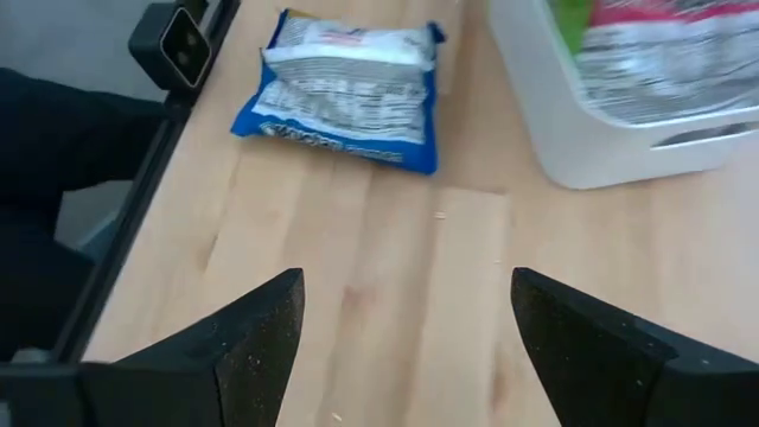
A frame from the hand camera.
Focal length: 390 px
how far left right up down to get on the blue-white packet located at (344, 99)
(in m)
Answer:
You point straight at the blue-white packet located at (344, 99) after moving 0.031 m to the left and 0.038 m up.
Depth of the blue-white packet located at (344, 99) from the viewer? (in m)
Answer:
The blue-white packet located at (344, 99) appears at a camera distance of 0.251 m.
